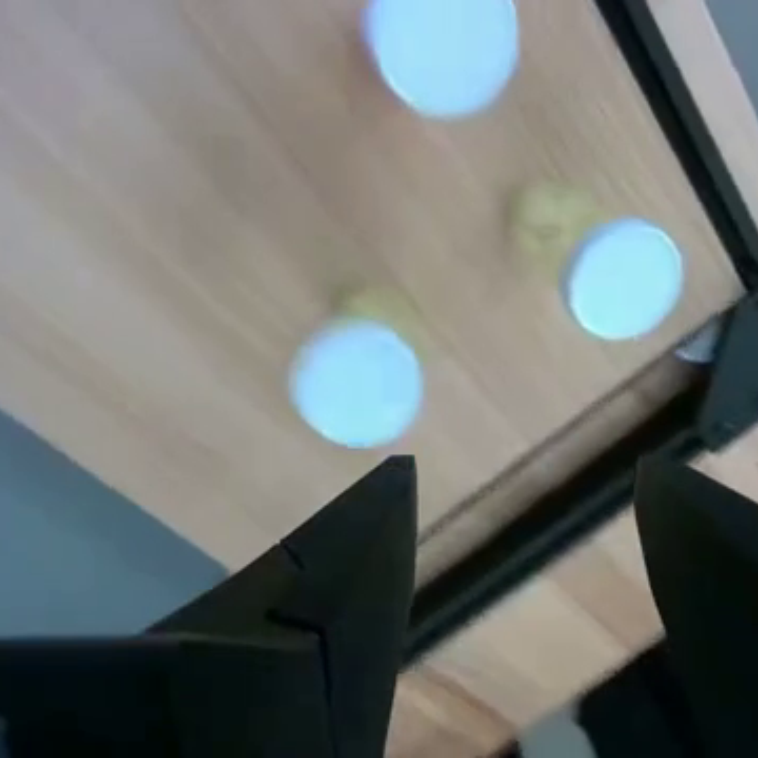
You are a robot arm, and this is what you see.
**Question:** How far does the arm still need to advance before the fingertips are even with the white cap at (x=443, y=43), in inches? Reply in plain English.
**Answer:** The approach depth from the fingertips to the white cap at (x=443, y=43) is about 1.4 in.

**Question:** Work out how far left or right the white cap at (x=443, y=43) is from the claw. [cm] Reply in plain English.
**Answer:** The left-right offset of the white cap at (x=443, y=43) with respect to the end effector is 1.7 cm to the left.

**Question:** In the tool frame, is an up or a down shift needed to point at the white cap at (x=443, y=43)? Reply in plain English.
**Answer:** In the gripper frame, the vertical direction toward the white cap at (x=443, y=43) is up.

